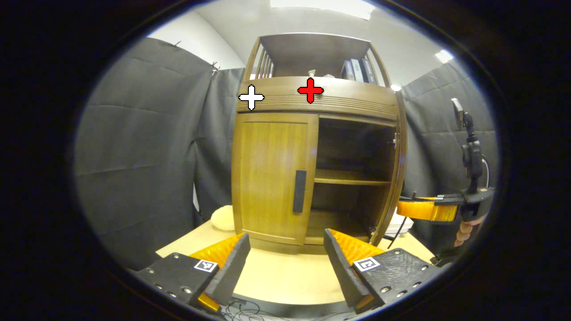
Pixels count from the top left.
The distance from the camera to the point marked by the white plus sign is 8.5 in.
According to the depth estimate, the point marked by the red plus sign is 8.0 in from the camera.
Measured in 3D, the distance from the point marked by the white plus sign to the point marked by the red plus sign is 3.9 in.
